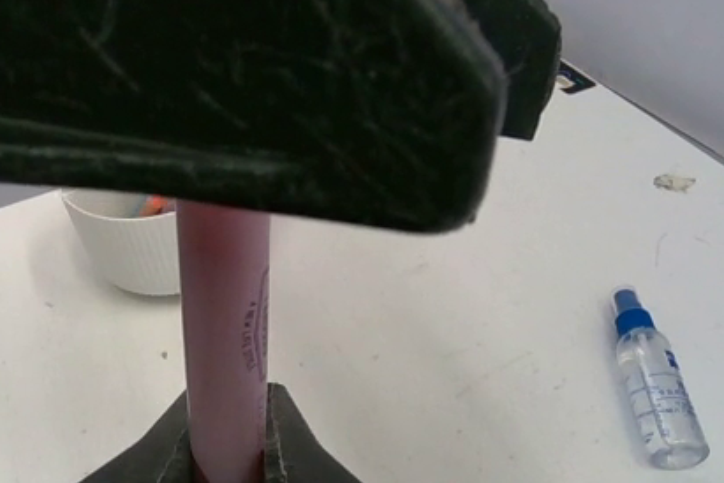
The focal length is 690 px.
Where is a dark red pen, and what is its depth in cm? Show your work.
Position in the image: (228, 369)
Edges: (189, 407), (266, 407)
Apparent size = 266 − 189 = 77 px
Actual size ≈ 1.2 cm
Distance from the camera = focal length × actual size / apparent size = 690 × 1.2 / 77 = 10.8 cm
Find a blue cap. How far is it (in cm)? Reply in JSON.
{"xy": [633, 316], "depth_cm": 45.3}
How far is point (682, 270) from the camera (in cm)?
50.4
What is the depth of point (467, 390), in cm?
45.8
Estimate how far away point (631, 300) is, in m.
0.47
